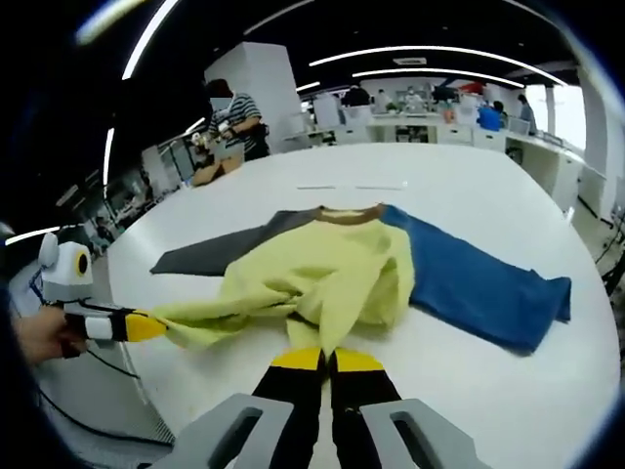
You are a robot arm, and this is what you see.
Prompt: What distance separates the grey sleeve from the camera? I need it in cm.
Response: Around 38.7 centimeters

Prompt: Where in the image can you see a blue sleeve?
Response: (479, 283)

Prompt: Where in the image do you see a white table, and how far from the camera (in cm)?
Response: (469, 186), 39.6 centimeters

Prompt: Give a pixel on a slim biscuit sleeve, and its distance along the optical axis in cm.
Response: Not in this picture

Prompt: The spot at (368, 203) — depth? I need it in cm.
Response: Around 40.7 centimeters

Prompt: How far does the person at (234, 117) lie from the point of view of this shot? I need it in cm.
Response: Around 124.0 centimeters

